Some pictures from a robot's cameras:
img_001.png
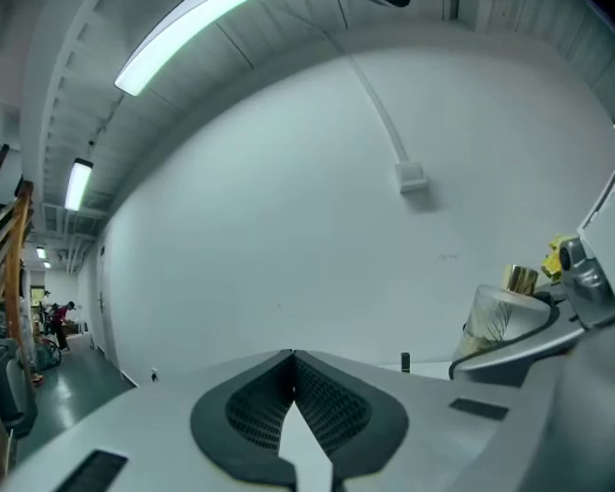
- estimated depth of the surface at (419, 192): 52.6 centimetres.
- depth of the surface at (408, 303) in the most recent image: 48.7 centimetres.
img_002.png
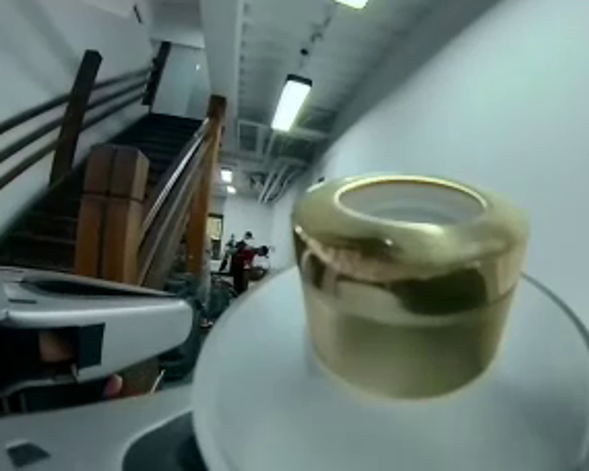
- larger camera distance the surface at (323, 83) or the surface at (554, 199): The surface at (323, 83).
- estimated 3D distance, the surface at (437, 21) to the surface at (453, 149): 90.4 centimetres.
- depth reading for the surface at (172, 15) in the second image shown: 421.8 centimetres.
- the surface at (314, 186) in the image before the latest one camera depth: 65.2 centimetres.
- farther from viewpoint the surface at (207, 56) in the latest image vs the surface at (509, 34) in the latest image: The surface at (207, 56) in the latest image.
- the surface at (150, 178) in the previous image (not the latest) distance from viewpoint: 120.7 centimetres.
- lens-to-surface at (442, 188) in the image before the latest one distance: 50.4 centimetres.
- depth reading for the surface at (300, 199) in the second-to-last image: 66.2 centimetres.
